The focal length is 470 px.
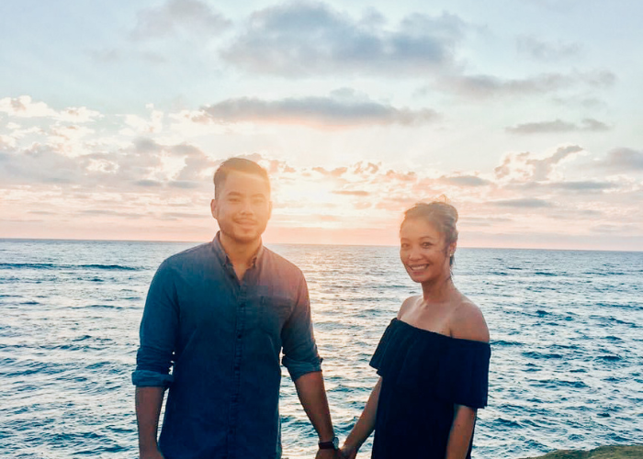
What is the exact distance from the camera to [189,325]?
8.99 feet

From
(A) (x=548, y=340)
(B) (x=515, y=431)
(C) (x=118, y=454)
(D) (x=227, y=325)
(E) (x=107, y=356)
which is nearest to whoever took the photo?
(D) (x=227, y=325)

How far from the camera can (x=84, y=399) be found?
41.2 ft

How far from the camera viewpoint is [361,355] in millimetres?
18172

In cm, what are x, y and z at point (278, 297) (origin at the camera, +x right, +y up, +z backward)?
(-27, -42, -292)

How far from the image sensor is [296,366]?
10.5ft

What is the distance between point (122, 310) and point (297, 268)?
28.5m

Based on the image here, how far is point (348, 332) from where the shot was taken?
23.0 metres

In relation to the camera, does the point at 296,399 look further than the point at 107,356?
No

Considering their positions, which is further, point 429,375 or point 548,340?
point 548,340

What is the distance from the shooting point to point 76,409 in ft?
38.9

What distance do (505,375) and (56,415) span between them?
13.6 metres

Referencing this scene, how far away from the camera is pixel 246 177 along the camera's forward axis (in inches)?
115

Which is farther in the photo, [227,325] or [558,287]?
[558,287]

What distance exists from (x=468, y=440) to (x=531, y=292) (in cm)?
4910

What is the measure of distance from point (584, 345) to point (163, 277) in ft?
78.0

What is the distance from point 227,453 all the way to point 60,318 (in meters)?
26.7

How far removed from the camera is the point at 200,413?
8.96 ft

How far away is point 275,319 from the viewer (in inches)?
114

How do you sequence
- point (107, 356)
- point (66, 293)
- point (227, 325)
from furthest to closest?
point (66, 293)
point (107, 356)
point (227, 325)

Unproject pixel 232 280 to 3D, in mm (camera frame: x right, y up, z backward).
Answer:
(-538, -310, -2855)

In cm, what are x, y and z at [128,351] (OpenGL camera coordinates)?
(-752, -473, -1828)

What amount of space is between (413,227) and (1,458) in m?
10.3
